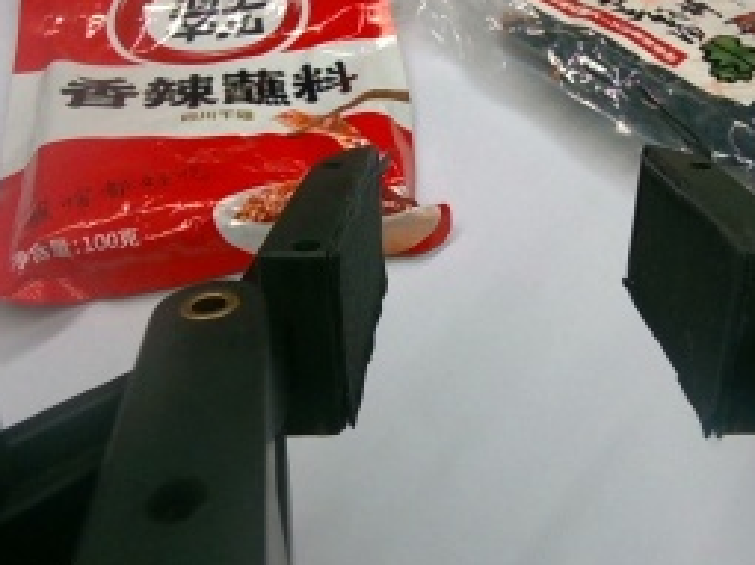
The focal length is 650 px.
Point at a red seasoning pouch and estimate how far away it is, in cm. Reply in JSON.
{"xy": [208, 60], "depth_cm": 27.2}
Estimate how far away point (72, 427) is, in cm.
6.9
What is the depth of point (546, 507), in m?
0.175
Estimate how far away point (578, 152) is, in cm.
26.9
